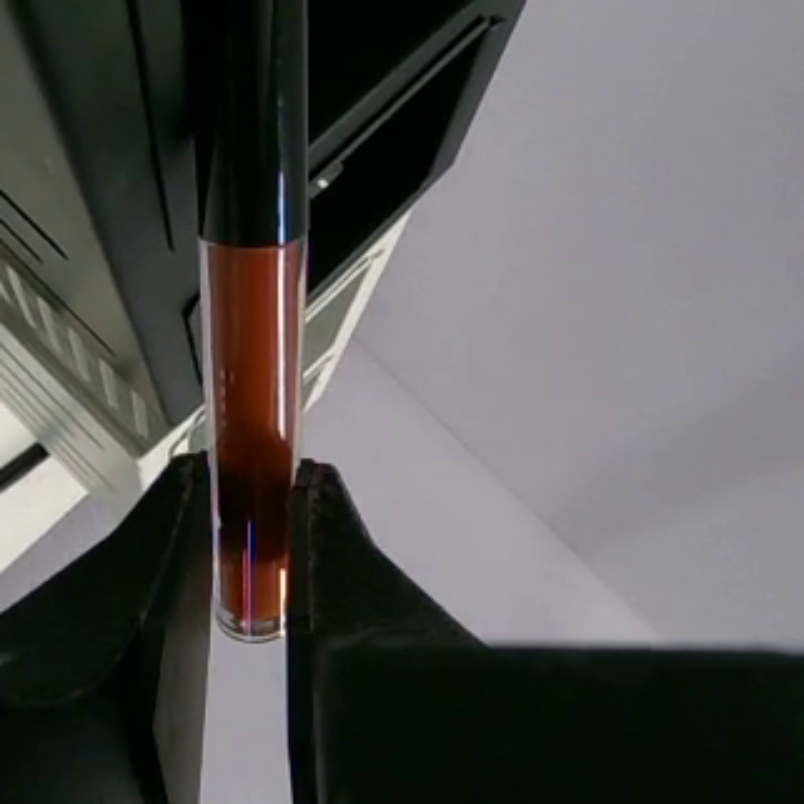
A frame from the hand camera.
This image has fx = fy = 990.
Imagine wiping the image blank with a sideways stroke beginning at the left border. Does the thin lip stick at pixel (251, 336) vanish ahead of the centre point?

yes

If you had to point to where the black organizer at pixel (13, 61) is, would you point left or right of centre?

left

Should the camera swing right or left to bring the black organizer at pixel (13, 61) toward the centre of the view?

left

